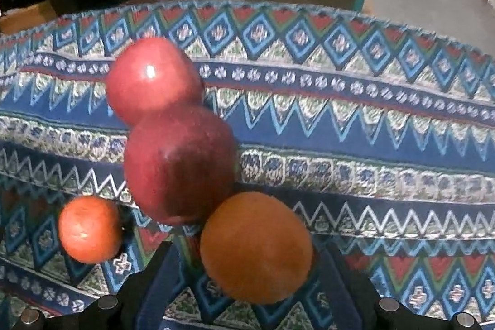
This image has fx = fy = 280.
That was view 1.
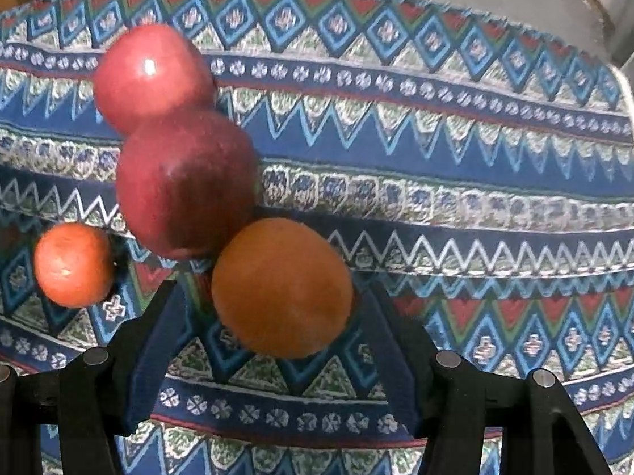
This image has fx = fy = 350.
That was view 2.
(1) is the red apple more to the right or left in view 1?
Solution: left
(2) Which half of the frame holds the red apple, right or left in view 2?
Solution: left
